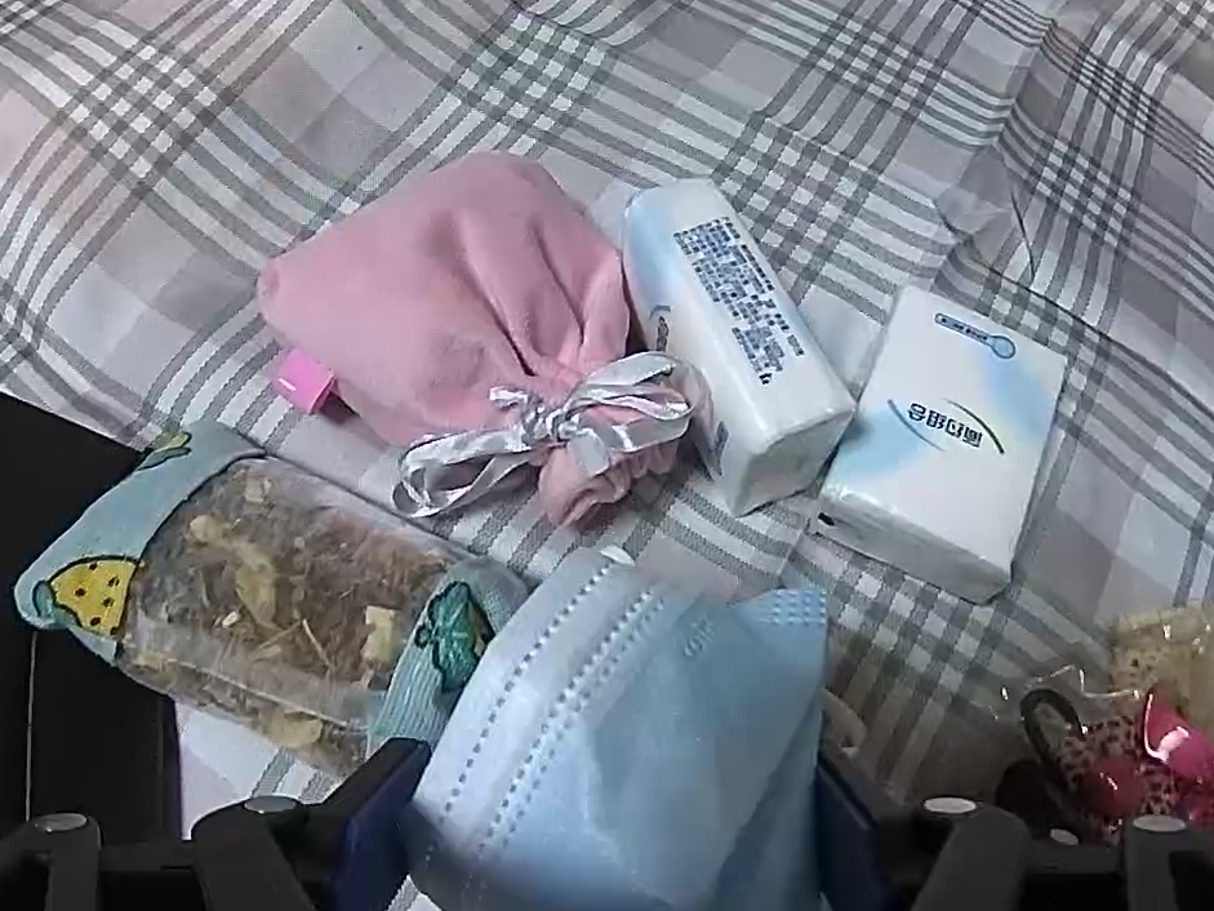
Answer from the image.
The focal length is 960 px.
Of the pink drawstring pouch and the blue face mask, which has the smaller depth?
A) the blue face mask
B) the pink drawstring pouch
A
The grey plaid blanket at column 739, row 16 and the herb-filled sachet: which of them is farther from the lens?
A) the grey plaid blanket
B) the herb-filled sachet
A
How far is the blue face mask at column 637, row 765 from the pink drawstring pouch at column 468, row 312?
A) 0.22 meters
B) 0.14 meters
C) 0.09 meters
B
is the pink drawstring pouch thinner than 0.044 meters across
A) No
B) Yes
A
